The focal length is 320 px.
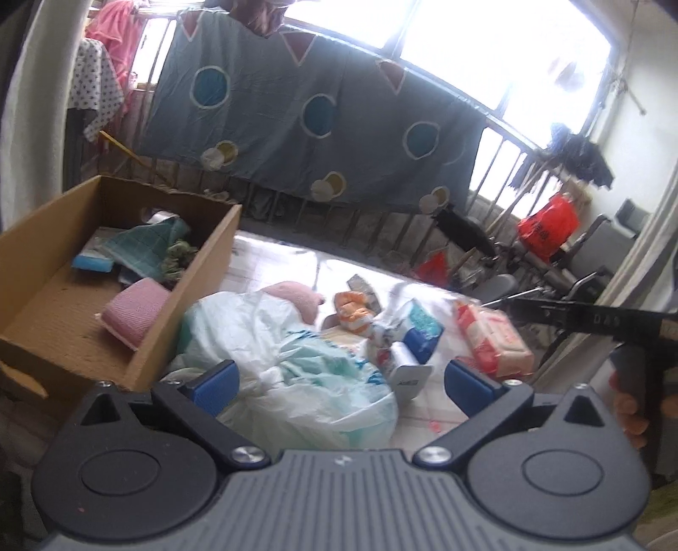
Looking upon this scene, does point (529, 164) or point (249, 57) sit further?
point (529, 164)

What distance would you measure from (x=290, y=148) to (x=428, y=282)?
941 mm

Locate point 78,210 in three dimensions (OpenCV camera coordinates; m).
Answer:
(-0.431, -0.126, 0.366)

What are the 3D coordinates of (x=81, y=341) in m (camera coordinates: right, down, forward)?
(-0.322, 0.066, 0.284)

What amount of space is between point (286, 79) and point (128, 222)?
1161 millimetres

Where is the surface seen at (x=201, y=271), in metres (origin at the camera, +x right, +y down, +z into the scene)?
(-0.154, -0.018, 0.317)

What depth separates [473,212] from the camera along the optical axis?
1792 mm

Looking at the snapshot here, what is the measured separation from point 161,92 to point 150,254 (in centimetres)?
132.8

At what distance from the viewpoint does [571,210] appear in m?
1.19

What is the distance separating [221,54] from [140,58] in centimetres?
61.4

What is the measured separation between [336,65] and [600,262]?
1.69 m

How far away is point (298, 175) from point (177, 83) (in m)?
0.81

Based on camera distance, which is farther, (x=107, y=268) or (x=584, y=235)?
(x=584, y=235)

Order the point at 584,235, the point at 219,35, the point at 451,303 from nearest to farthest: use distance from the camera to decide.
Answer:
the point at 451,303 → the point at 219,35 → the point at 584,235

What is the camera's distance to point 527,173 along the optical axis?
1632 millimetres

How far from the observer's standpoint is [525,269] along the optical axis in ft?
4.86

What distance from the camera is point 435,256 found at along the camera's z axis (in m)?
1.52

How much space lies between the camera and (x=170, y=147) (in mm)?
1323

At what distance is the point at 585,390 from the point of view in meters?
0.07

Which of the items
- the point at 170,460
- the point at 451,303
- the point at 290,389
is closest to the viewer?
the point at 170,460

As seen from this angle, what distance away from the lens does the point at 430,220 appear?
5.813ft

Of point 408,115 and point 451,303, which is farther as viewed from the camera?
point 408,115

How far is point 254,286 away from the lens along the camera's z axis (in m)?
0.51
